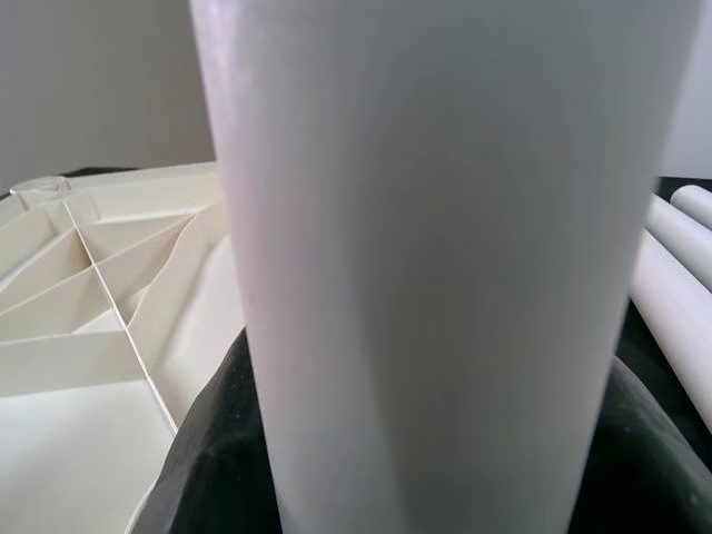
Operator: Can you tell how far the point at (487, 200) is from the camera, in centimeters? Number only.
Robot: 4.8
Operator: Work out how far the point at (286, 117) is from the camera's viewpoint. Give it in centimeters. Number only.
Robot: 4.9
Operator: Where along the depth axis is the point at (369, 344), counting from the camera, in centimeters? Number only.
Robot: 5.5
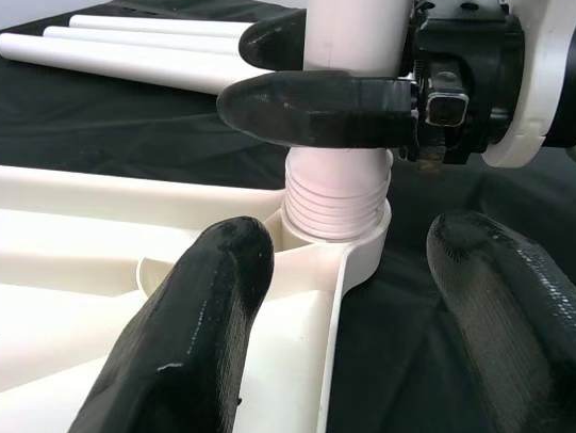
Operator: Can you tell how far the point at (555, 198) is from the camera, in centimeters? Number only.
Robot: 28.9
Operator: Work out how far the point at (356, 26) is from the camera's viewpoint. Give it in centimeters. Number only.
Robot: 13.8
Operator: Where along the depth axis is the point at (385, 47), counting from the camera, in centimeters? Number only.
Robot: 14.2
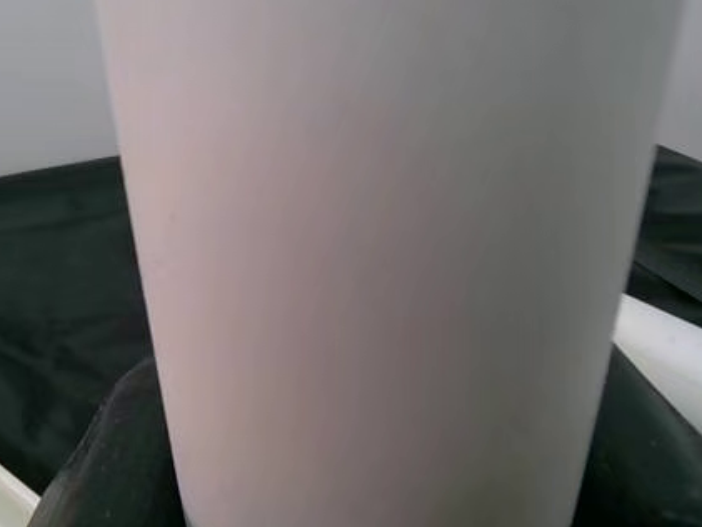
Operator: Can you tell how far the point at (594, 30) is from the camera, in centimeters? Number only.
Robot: 5.0
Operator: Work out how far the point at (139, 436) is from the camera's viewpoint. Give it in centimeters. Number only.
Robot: 6.2
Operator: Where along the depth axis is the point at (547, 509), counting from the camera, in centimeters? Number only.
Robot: 5.8
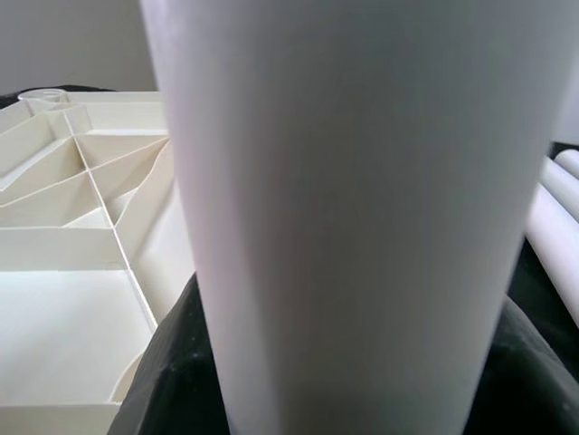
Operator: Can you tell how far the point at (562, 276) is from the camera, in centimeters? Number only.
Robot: 20.5
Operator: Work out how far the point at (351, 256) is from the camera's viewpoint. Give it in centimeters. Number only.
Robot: 5.2
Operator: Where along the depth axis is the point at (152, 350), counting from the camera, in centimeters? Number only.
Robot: 6.3
